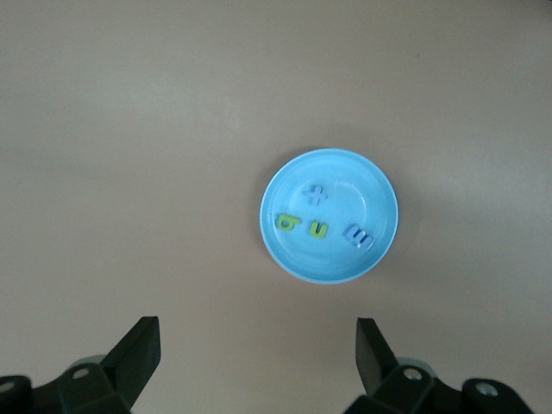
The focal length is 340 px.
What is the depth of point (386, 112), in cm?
48.1
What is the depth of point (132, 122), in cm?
49.4
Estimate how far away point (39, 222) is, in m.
0.527
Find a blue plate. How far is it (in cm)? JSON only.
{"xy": [330, 210], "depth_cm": 50.6}
